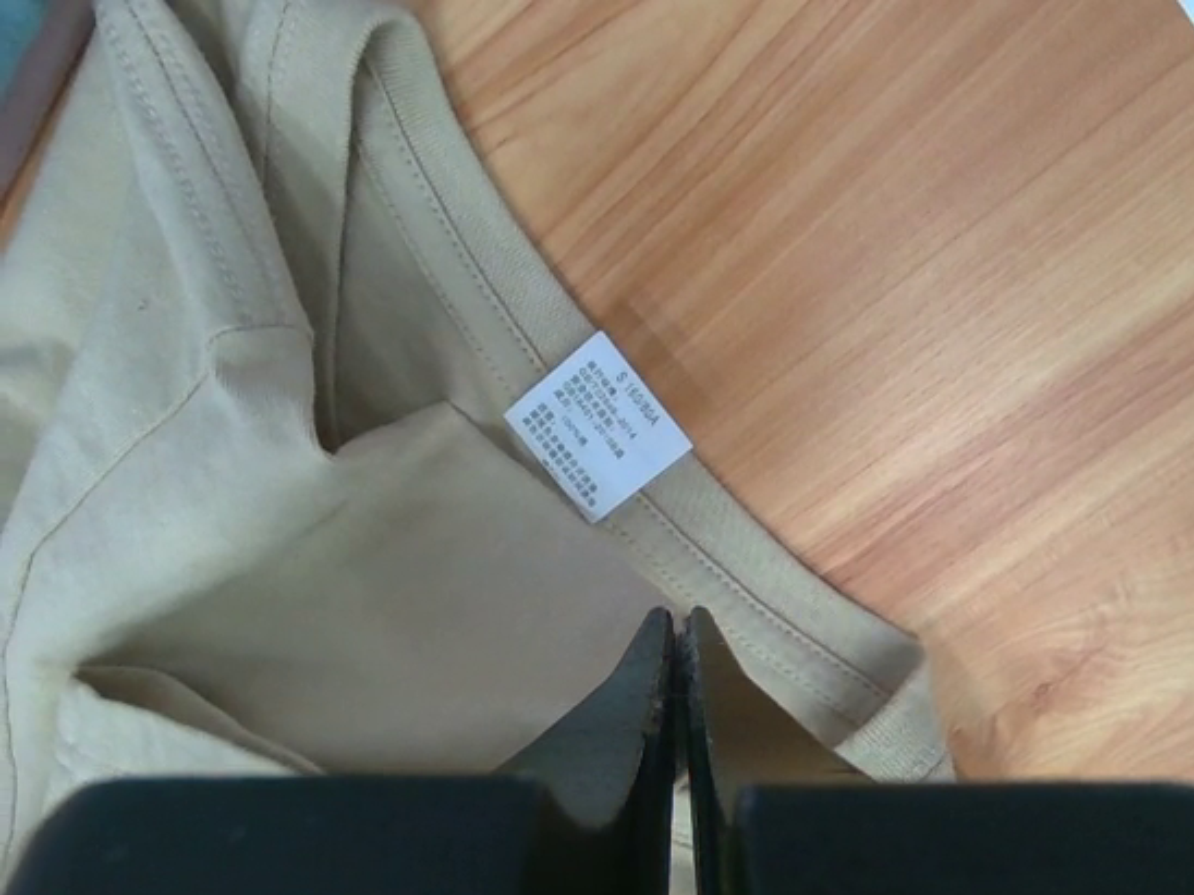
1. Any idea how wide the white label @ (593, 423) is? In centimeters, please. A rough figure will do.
3 centimeters
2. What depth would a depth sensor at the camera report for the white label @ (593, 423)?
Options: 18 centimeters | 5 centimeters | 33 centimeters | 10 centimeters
18 centimeters
